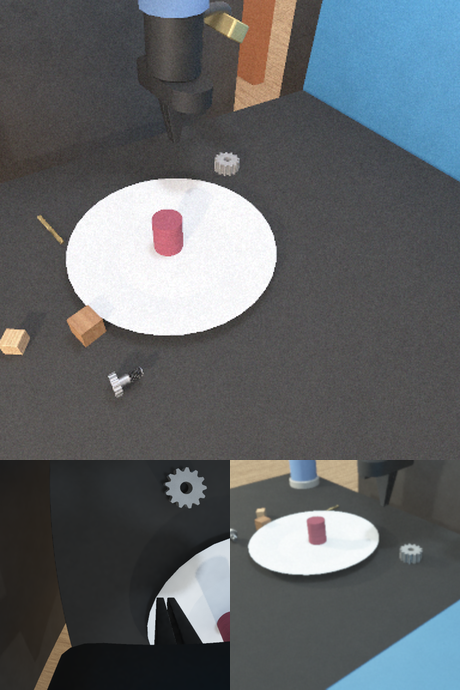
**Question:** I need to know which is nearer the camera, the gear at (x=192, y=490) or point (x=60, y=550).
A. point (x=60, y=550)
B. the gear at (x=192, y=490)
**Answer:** B

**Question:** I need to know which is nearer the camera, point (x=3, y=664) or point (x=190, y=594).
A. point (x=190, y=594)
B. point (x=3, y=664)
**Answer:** A

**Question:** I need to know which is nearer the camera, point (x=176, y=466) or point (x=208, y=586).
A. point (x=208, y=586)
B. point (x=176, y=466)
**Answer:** B

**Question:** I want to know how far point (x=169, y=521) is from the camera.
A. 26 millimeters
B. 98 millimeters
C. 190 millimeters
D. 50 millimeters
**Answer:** C

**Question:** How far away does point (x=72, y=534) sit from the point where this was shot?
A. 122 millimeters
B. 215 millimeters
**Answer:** B

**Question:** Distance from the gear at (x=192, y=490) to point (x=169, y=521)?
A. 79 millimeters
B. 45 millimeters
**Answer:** B

